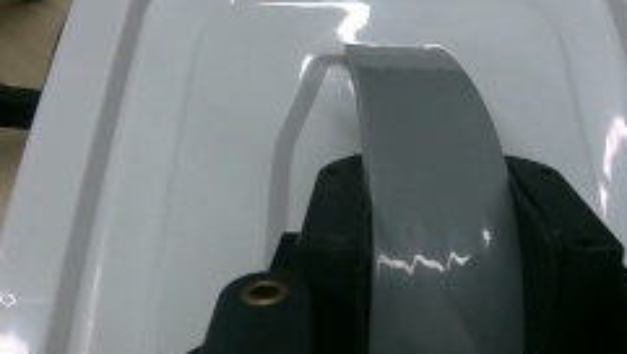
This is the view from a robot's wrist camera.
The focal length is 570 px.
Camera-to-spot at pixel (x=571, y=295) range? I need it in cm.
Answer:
6.9
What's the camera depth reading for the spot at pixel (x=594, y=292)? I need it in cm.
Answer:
6.9
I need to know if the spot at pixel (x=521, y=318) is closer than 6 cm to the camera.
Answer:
no
